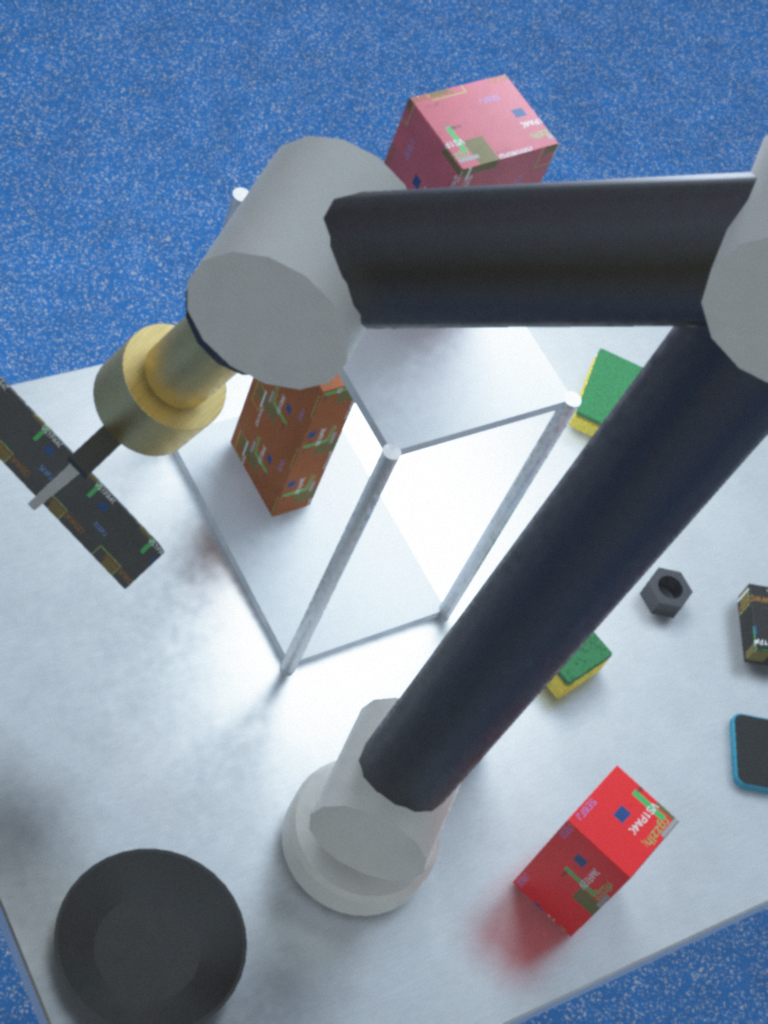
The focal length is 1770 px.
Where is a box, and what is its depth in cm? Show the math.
Location: (595, 851)
Edges: (564, 824), (627, 881)
Size in the image = √((627 - 564)² + (881 - 824)²) = 85 px
Actual size ≈ 6.2 cm
Depth = focal length · actual size / size in the image = 1770 · 6.2 / 85 = 129.1 cm
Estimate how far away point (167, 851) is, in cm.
134.2
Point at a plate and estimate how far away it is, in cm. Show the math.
Location: (150, 939)
Edges: (54, 936), (246, 936)
Size in the image = 246 - 54 = 192 px
Actual size ≈ 14.2 cm
Depth = focal length · actual size / size in the image = 1770 · 14.2 / 192 = 130.9 cm
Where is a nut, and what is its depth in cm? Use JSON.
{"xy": [672, 586], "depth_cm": 163.3}
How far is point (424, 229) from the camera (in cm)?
88.2
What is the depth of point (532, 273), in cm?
85.4
